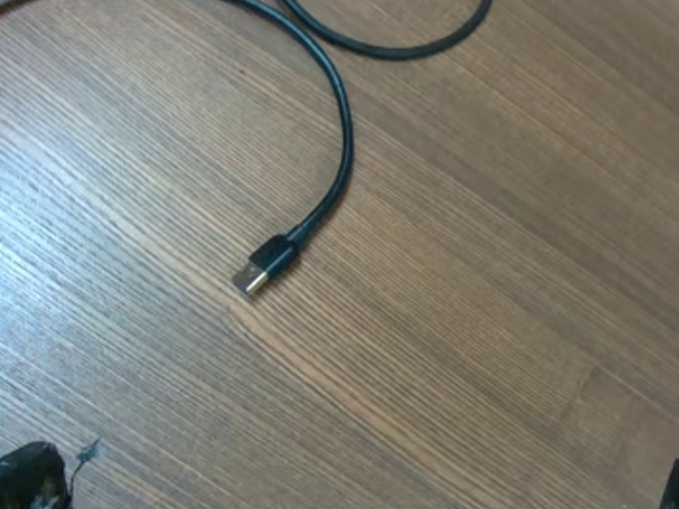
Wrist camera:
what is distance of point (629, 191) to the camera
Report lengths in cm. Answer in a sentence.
From the viewpoint of this photo, point (629, 191) is 36.4 centimeters away.
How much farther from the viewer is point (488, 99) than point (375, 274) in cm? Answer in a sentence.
Point (488, 99) sits deeper in the scene than point (375, 274), by 5.3 centimeters.
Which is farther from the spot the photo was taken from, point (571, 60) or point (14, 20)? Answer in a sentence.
In terms of distance to the camera, between point (571, 60) and point (14, 20) the larger belongs to point (571, 60).
